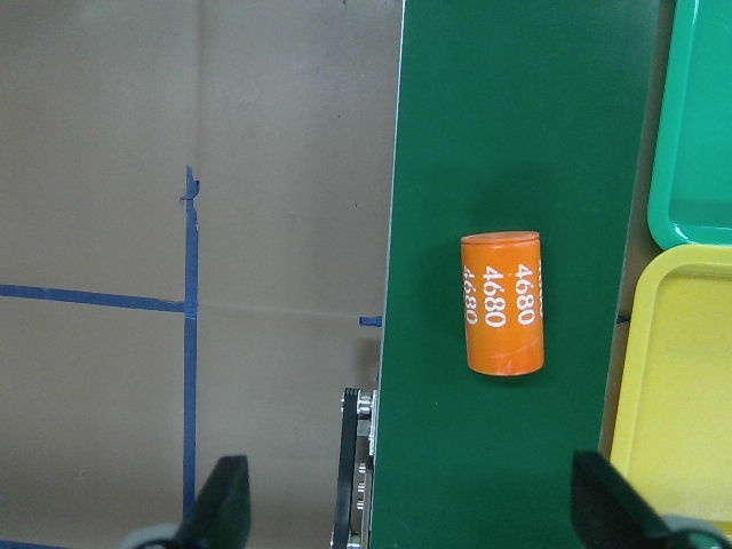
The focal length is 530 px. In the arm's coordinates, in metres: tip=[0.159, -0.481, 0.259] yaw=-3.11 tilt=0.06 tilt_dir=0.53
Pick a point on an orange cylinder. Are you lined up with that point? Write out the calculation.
Orange cylinder: pixel (501, 262)
Going straight down, the gripper lands at: (403, 328)
Error right in the image ≈ 0.057 m
Error up in the image ≈ 0.045 m
Image right, in the arm's axes = (cos(yaw), sin(yaw)) = (cos(-3.11), sin(-3.11)) = (-1.000, -0.032)
Image up, in the arm's axes = (-sin(yaw), cos(yaw)) = (0.032, -1.000)
Move = error right · image right + error up · image up = 0.057 · (-1.000, -0.032) + 0.045 · (0.032, -1.000) = (-0.056, -0.047) m
Goal = tip + move = (0.159, -0.481) + (-0.056, -0.047) = (0.103, -0.528) m
Length of the move = √((-0.056)² + (-0.047)²) = 0.073 m
Lined up (within 0.02 m)? 0.073 ≥ 0.02, so no
